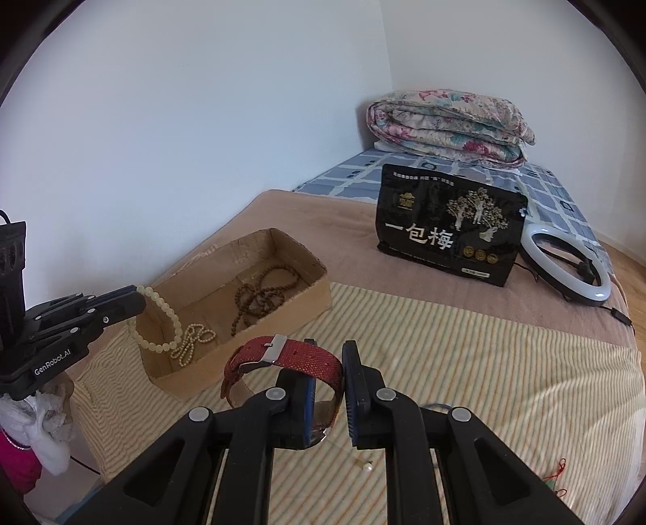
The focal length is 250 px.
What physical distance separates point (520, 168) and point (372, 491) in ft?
4.41

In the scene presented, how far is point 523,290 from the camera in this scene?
311 mm

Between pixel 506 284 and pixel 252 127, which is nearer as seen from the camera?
pixel 506 284

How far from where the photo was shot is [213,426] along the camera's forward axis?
6.1 centimetres

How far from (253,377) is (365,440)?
241 mm

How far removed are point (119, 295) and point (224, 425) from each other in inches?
6.26

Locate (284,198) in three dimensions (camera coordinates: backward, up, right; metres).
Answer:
(-0.629, 0.218, -0.105)

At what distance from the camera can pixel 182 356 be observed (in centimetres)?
29.2

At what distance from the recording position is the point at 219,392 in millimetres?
263

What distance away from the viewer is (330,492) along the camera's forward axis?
6.64 inches

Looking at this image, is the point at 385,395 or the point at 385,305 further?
the point at 385,305

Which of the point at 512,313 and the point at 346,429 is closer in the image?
the point at 346,429

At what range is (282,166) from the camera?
70.4cm

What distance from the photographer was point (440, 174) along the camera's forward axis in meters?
0.31

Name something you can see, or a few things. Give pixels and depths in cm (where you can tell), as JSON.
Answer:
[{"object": "pearl strand", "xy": [192, 343]}, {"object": "folded quilt", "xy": [448, 121], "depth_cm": 78.2}, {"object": "ring light", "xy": [565, 263]}, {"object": "black snack bag", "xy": [448, 230], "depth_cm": 34.1}, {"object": "red watch", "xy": [291, 358], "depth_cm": 9.0}]

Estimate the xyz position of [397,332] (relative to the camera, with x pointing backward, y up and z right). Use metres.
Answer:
(-0.296, -0.065, 0.091)

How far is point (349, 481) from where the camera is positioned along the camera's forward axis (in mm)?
175

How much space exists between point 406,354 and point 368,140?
1.14 m
